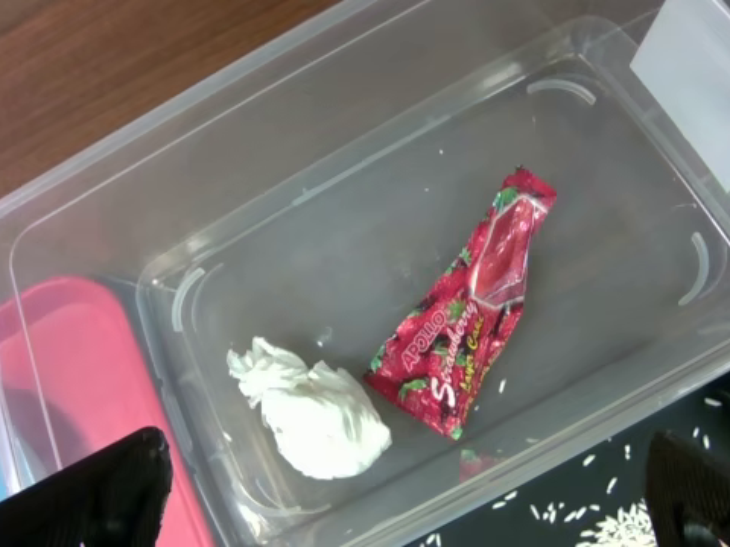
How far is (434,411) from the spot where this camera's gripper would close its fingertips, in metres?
0.150

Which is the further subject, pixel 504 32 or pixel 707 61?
pixel 504 32

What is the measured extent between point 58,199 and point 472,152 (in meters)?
0.201

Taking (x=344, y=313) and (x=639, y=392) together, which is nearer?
(x=639, y=392)

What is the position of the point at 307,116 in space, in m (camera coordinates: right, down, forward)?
(-0.027, -0.077, 0.243)

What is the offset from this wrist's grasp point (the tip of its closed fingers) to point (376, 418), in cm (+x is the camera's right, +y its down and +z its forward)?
(-0.2, 2.8, 11.8)

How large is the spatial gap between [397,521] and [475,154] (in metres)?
0.196

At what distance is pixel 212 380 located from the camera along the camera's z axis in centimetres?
27.8

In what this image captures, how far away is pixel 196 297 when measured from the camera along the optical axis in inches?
11.50

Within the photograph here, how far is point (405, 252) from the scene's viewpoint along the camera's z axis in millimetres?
271

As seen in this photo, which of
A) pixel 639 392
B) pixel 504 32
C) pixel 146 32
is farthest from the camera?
pixel 146 32

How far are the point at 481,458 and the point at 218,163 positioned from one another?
190mm

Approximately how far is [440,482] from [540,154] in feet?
0.589

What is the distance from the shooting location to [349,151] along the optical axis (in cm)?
28.5

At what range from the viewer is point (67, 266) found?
9.65 inches

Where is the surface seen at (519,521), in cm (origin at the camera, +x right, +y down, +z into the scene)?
(7.3, 11.7, 22.6)

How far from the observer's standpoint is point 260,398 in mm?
235

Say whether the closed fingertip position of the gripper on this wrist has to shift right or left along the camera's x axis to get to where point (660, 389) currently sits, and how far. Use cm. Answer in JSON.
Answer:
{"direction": "right", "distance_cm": 8.1}

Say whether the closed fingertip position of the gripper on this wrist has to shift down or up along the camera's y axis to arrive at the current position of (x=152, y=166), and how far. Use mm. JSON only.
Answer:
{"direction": "up", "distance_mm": 82}

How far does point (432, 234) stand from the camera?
0.269m

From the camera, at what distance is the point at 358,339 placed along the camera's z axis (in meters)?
0.265

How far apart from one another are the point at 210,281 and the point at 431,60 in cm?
17.3

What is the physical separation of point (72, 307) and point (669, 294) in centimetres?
28.9

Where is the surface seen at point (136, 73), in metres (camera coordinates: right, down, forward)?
(-0.156, -0.138, 0.351)

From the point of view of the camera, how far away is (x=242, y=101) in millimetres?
214

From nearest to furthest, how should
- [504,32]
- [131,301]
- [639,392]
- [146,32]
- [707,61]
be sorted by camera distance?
[639,392] → [707,61] → [504,32] → [131,301] → [146,32]
